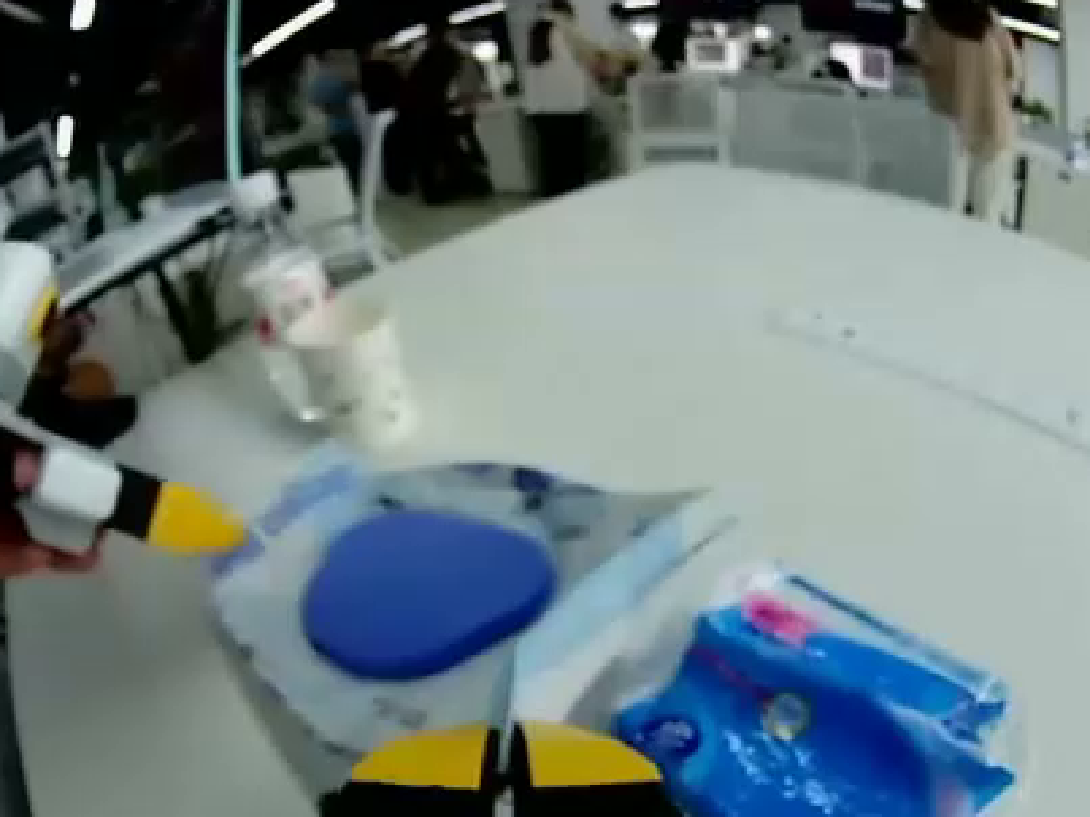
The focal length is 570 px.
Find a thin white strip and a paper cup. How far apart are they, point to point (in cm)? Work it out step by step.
Thin white strip: at (312, 14), depth ≈ 341.7 cm
Paper cup: at (342, 344), depth ≈ 30.3 cm
Difference across the image ≈ 383.9 cm
Depth difference = 341.7 − 30.3 = 311.4 cm
Straight-line distance = √(difference across the image² + depth difference²) = √(383.9² + 311.4²) = 494.3 cm
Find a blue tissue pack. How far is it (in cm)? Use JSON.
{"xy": [812, 731], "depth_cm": 15.8}
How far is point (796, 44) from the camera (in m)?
2.23
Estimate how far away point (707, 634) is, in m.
0.18
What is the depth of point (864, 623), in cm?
19.5
